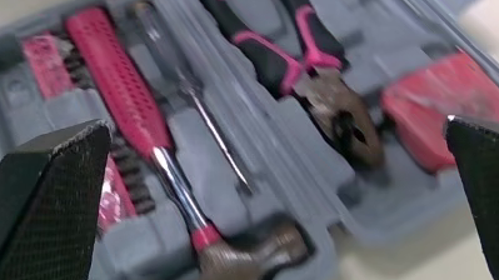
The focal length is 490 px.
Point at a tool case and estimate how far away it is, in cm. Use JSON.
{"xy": [392, 19], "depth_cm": 28.0}
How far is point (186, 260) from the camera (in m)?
0.210
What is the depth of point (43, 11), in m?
0.278
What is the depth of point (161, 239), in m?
0.211
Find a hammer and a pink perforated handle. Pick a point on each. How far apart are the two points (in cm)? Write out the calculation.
Hammer: at (233, 275), depth ≈ 20.1 cm
Pink perforated handle: at (130, 103), depth ≈ 24.7 cm
Gap across the image ≈ 8.7 cm
Depth gap = 24.7 - 20.1 = 4.6 cm
Straight-line distance = √(gap across the image² + depth gap²) = √(8.7² + 4.6²) = 9.8 cm
